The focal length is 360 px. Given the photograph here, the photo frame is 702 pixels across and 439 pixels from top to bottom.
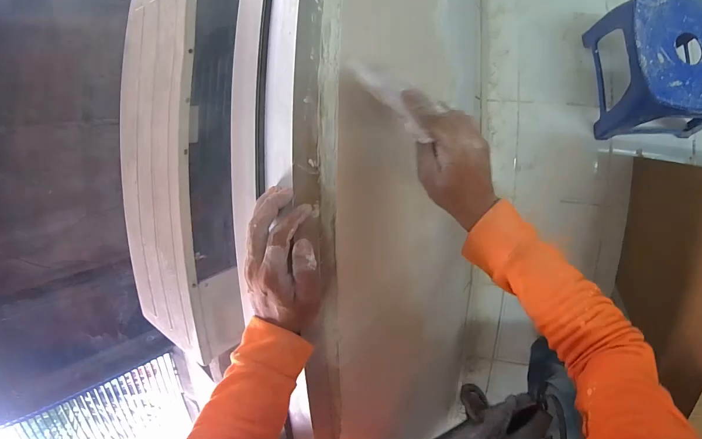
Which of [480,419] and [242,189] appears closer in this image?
[480,419]

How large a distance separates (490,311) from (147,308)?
1046 mm

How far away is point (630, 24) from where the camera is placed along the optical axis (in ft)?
1.450

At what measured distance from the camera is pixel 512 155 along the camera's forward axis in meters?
1.004

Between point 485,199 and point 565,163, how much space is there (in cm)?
74.8

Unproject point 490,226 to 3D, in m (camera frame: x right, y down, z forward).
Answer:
(0.146, 0.009, 0.359)

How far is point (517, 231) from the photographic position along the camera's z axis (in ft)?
1.123

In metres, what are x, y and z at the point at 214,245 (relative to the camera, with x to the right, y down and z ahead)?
(-0.301, 0.059, 0.752)

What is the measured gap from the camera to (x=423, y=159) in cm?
36.8

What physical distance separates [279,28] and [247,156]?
0.475ft

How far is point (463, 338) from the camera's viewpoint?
1.138m

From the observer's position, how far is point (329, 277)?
42.1cm

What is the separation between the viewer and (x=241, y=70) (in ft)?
1.226

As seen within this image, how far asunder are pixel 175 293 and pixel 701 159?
1.466m

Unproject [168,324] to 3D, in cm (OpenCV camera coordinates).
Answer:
(-46.2, 26.6, 79.8)

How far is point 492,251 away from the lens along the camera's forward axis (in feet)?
1.192

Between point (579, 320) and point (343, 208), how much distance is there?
28.7 centimetres

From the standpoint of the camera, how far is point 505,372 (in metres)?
1.154

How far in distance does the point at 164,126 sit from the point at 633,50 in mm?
914
